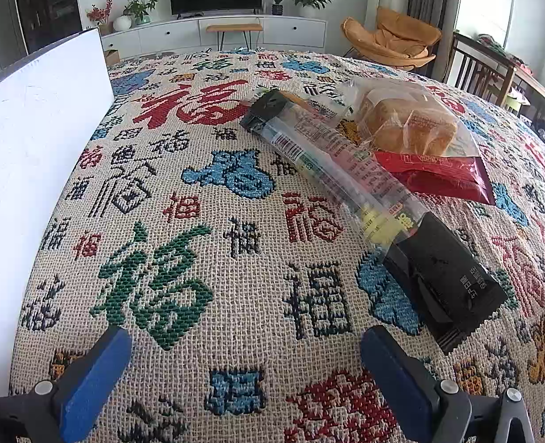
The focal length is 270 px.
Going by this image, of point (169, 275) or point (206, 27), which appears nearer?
point (169, 275)

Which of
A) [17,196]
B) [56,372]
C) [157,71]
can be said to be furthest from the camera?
[157,71]

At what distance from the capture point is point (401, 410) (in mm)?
66

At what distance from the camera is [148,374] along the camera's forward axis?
0.297 ft

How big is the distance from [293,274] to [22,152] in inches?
6.82

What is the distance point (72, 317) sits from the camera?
101mm

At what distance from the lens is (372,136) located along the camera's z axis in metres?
0.19

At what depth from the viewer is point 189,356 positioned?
0.322 ft

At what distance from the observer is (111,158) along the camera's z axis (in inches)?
7.25

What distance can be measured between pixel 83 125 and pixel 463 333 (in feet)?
1.01

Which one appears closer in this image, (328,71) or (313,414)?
(313,414)

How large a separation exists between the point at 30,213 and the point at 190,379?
0.14 meters

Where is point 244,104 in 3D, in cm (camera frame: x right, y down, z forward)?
(-2.5, -11.6, 25.1)

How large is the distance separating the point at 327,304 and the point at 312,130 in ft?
0.37

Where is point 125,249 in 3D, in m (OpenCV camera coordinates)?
(-0.079, 0.014, 0.131)

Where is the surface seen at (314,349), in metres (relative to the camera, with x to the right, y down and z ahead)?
(0.019, 0.053, 0.105)

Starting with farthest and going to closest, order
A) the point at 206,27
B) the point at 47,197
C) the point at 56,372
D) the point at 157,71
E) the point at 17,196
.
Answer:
1. the point at 206,27
2. the point at 157,71
3. the point at 47,197
4. the point at 17,196
5. the point at 56,372

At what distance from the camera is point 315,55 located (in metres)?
0.42

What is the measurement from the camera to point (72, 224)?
0.14 metres

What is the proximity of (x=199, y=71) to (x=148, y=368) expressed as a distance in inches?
14.51

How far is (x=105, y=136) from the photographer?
0.688 ft

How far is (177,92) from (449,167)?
27.7 cm

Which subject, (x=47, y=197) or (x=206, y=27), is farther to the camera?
(x=206, y=27)
